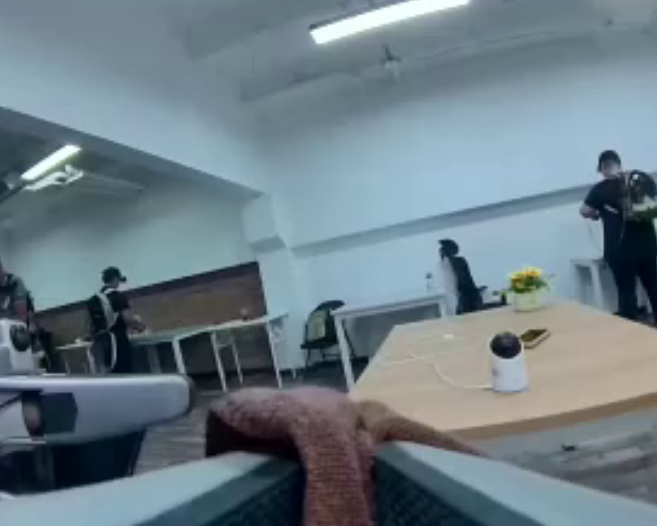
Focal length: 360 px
farther item, point (47, 437) vs point (415, 61) ... point (415, 61)
farther item, point (471, 318) vs point (238, 13) ... point (238, 13)
farther item, point (306, 18) vs point (229, 367) ... point (229, 367)
point (415, 136) z distance from camera ... 370 centimeters
Distance (point (415, 136), point (229, 367)) ... 354 centimeters
